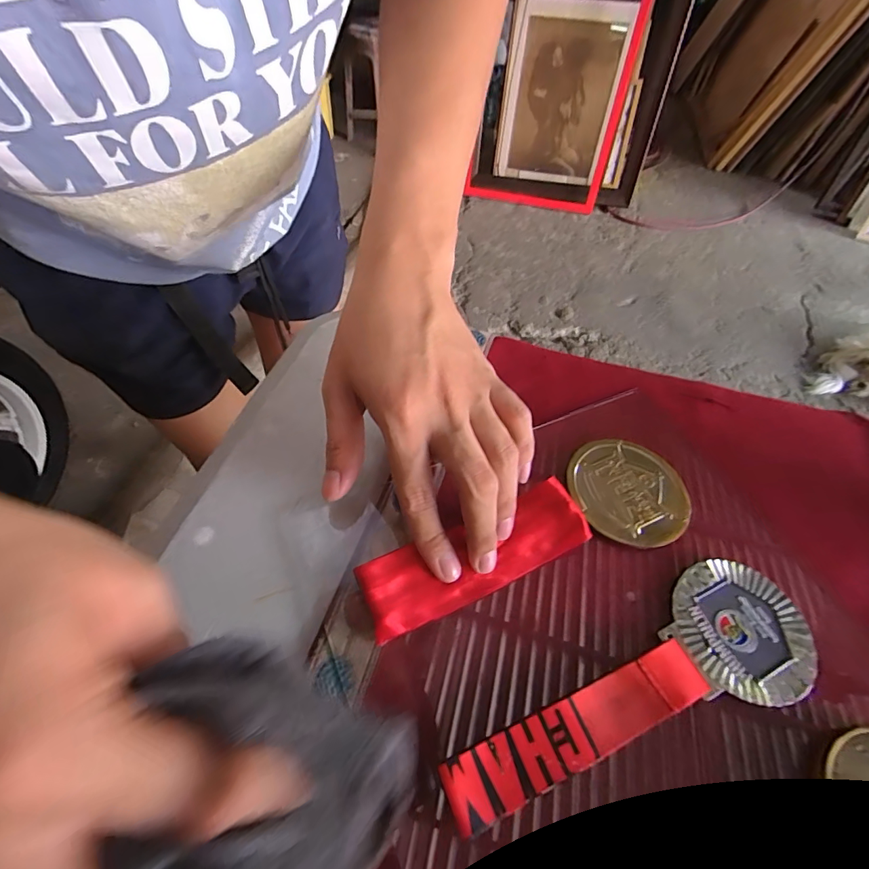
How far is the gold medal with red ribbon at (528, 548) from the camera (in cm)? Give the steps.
Opposite edges: (359, 588), (679, 476)
Real size ≈ 18.9 cm
Size in pixels = sqrt((679 - 359)^2 + (588 - 476)^2) = 339 px
Focal length ≈ 440 px
Distance from the camera = focal length * real size / size in pixels = 440 * 18.9 / 339 = 24.5 cm
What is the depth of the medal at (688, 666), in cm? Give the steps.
Opposite edges: (439, 768), (805, 618)
Real size ≈ 18.8 cm
Size in pixels = sqrt((805 - 439)^2 + (768 - 618)^2) = 396 px
Distance from the camera = focal length * real size / size in pixels = 440 * 18.8 / 396 = 20.9 cm
